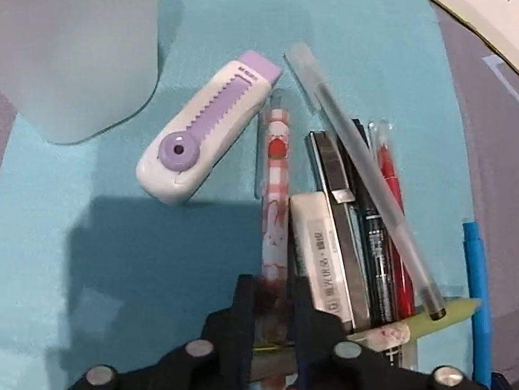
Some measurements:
If the camera may only move in a straight line, which of the purple-and-white correction tape or the frosted cup is the shorter trip to bump? Answer in JSON.
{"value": "the frosted cup"}
To find the white eraser in the image after spotting the purple-and-white correction tape, should I look left or right? Answer in JSON.
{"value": "right"}
Would a person facing the camera see the white eraser to the right of the purple-and-white correction tape? Answer in JSON.
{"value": "no"}
Suppose a depth-based mist overlay is applied to the picture. Which of the white eraser or the frosted cup would be hidden more by the mist? Answer in JSON.
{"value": "the white eraser"}
